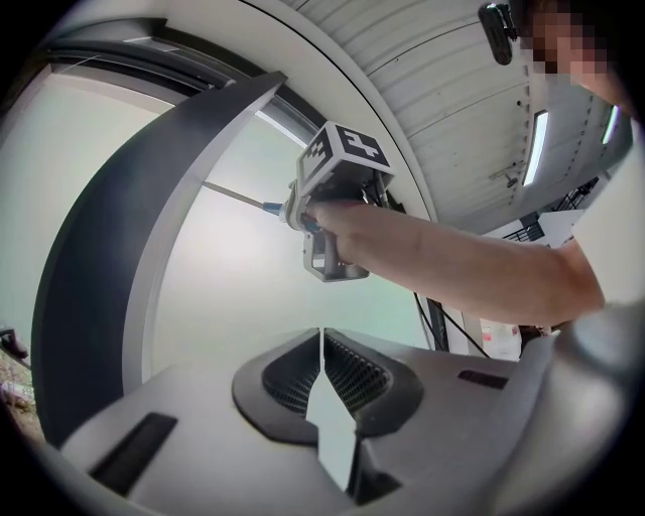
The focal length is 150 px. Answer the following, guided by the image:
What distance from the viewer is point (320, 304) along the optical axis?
0.347 m

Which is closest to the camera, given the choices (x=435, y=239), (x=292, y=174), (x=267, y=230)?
(x=435, y=239)

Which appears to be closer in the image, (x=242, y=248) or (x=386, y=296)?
(x=242, y=248)

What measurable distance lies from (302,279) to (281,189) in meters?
0.249

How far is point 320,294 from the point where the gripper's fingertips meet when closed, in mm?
252

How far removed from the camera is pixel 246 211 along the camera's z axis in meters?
0.290

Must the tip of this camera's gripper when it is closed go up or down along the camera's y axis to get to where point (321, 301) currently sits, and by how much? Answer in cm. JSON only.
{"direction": "down", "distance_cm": 5.5}

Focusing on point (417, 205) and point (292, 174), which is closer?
point (292, 174)

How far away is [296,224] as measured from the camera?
168mm

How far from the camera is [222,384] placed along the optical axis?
15.5 cm

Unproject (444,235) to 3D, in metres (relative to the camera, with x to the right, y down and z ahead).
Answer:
(0.100, -0.017, 0.102)

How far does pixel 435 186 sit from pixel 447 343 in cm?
214.5

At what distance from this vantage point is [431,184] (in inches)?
66.48

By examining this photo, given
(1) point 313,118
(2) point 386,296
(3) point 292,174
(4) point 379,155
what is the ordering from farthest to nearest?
(1) point 313,118 > (2) point 386,296 > (3) point 292,174 > (4) point 379,155

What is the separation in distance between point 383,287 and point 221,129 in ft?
2.383

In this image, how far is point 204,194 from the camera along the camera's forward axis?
231mm

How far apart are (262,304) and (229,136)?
0.367 metres

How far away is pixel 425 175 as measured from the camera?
1570 mm

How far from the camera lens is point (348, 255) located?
15.6 centimetres

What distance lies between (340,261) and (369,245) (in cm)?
4.7

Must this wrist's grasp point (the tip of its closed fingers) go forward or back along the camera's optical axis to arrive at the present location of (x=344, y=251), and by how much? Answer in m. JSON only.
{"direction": "forward", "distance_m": 0.048}

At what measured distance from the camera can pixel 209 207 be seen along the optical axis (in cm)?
23.3

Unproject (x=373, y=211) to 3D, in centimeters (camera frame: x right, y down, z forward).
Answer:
(5.0, -4.3, 13.7)

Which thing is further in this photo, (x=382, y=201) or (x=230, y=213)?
(x=230, y=213)

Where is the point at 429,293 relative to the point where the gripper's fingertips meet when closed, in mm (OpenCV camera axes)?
(86, -21, 2)

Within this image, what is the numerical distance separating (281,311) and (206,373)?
15.9cm

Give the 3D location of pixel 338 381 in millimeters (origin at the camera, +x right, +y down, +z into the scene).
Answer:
(12, 85, 86)
